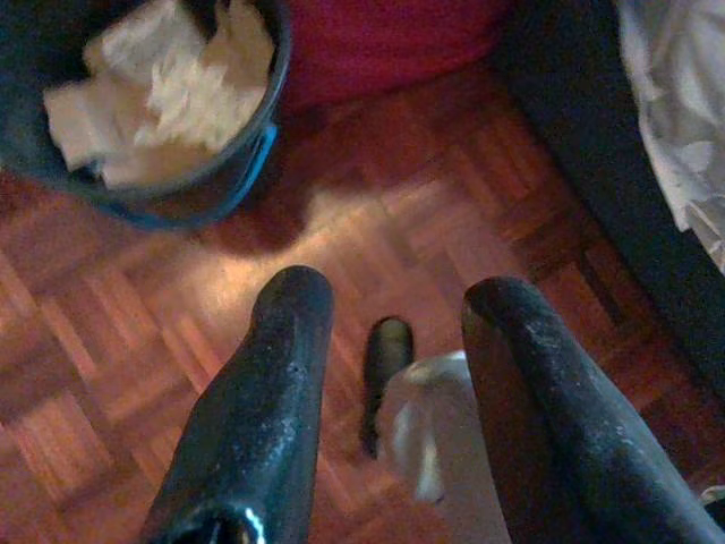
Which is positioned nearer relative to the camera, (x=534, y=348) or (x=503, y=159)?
(x=534, y=348)

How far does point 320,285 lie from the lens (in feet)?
0.32

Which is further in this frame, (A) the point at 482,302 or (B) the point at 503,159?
(B) the point at 503,159

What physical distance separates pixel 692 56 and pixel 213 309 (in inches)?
24.34

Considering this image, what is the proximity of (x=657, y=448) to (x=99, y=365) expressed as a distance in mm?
728

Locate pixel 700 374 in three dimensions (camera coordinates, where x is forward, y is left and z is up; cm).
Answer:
(67.6, -50.4, -15.6)

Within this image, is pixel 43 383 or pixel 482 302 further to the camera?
pixel 43 383

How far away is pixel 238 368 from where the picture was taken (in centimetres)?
6.6

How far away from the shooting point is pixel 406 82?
661 millimetres

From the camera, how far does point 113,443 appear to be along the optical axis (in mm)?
639

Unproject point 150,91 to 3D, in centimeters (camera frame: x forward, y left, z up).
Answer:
(52.5, 24.8, 20.7)

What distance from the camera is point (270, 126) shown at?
395 mm

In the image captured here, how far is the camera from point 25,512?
2.065 feet

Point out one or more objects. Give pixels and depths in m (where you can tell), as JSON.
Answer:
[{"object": "pale scrap", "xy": [436, 425]}, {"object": "bin", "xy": [159, 112], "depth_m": 0.514}]

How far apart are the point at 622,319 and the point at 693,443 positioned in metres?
0.22

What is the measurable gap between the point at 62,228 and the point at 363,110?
0.47 meters

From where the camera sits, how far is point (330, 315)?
93 millimetres

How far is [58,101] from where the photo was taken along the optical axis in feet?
1.58
